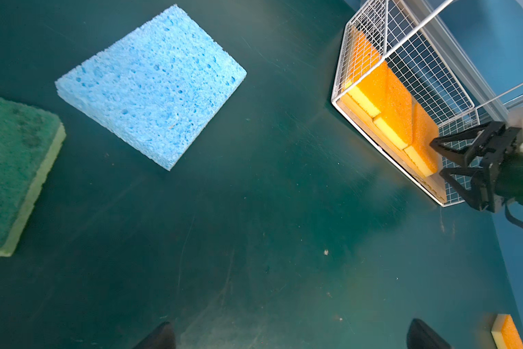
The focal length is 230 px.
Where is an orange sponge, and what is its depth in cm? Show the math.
Location: (420, 152)
Edge pixels: (418, 102), (424, 176)
Span in pixels = sqrt((424 - 418)**2 + (176 - 102)**2) = 74 px
Real span ~ 12.0 cm
Distance from the camera = focal length * real span / span in pixels = 230 * 12.0 / 74 = 37.3 cm
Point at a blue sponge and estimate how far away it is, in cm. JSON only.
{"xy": [153, 86], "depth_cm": 16.5}
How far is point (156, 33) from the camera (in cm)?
17.6
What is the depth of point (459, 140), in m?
0.335
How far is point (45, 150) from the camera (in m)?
0.118
